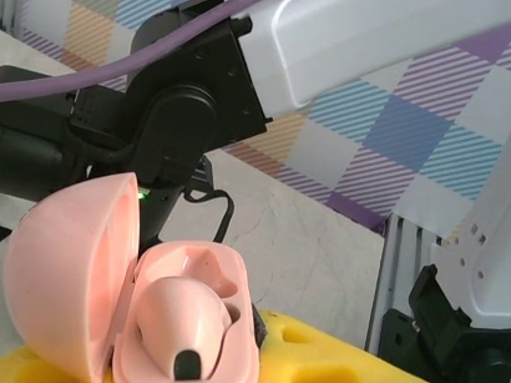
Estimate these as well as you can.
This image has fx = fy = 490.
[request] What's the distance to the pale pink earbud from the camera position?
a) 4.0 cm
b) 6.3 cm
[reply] b
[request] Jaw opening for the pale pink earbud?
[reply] 1.2 cm
